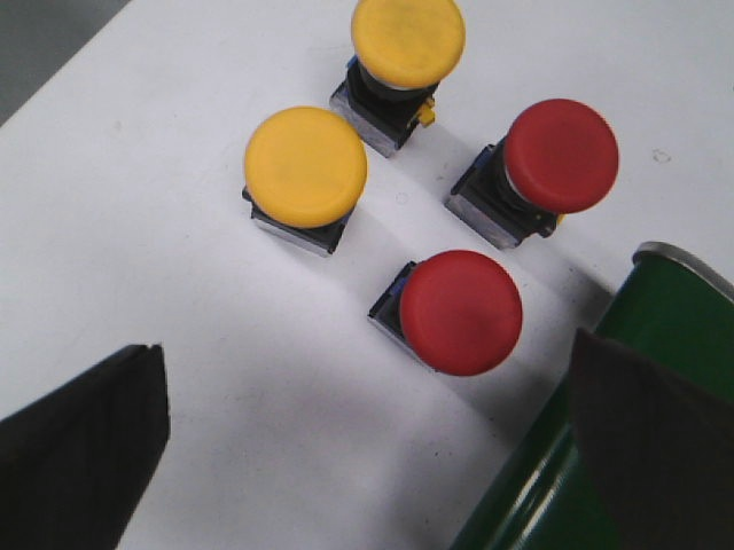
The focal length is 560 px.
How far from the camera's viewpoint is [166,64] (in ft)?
0.815

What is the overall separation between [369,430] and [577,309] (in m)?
0.107

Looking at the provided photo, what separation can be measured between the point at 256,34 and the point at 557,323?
18.8cm

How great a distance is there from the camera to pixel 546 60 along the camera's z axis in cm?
27.2

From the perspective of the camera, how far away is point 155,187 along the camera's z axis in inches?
9.44

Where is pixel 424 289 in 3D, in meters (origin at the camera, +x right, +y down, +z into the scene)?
(0.017, 0.012, 0.171)

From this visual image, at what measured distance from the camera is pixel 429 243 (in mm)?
250

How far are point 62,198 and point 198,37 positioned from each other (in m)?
0.091

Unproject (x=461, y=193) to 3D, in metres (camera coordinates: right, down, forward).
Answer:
(0.038, -0.023, 0.229)

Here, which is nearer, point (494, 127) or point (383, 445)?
point (383, 445)

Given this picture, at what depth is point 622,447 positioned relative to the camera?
88mm

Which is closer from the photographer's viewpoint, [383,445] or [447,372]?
[447,372]

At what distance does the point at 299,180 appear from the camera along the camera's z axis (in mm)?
171

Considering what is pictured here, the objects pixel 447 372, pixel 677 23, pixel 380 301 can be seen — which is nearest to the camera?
pixel 447 372

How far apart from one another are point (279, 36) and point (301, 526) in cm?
21.1

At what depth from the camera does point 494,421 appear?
242 millimetres

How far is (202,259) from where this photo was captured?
237 millimetres

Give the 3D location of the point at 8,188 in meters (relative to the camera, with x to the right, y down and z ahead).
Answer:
(-0.147, -0.025, 0.232)

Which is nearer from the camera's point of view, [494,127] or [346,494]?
[346,494]

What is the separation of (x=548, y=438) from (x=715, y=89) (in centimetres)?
20.7

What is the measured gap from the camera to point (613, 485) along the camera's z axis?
3.51 inches

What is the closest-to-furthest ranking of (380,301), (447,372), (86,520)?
1. (86,520)
2. (447,372)
3. (380,301)

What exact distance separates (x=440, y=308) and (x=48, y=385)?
16.1 centimetres
